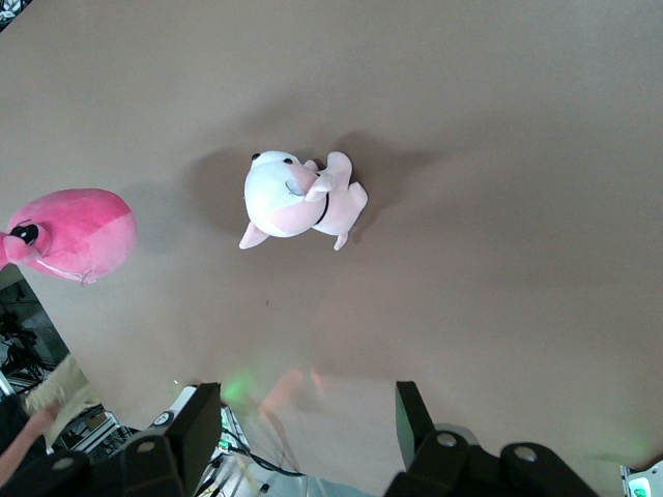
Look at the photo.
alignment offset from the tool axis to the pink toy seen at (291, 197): Left by 1.5 in, up by 3.4 in
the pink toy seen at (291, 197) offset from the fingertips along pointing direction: 13.1 in
